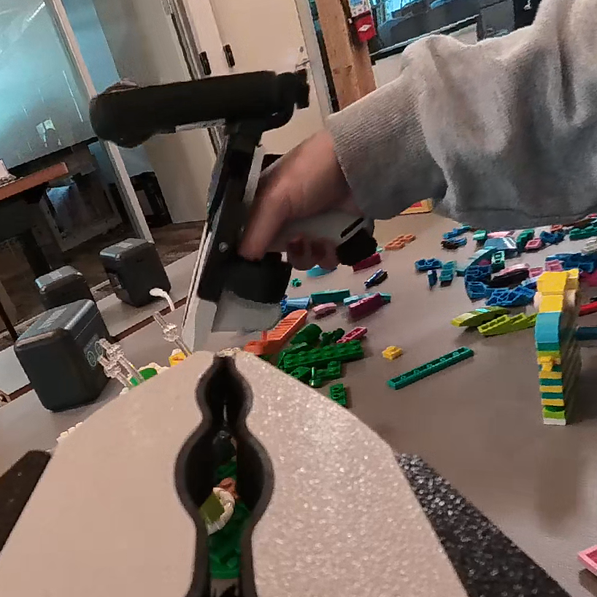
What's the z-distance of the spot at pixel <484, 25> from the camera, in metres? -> Somewhere near 4.733 m.
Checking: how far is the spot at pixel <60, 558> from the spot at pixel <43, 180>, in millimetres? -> Somewhere around 1816 mm.
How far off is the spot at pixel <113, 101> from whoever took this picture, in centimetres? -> About 35.3 cm.
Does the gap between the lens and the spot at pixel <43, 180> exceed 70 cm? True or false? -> True.
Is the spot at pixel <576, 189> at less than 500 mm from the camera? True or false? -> True.
